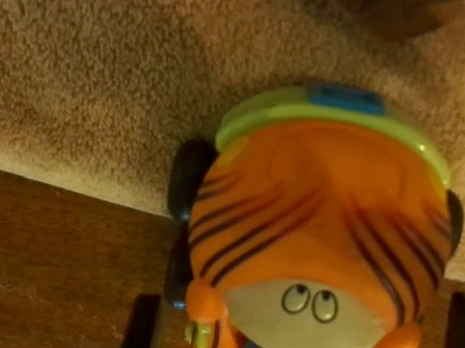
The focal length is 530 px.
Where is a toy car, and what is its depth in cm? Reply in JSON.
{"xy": [315, 206], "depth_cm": 14.5}
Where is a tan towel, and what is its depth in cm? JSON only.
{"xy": [43, 73], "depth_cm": 18.4}
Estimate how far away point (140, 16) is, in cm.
16.8
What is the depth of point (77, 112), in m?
0.19
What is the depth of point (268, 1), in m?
0.16
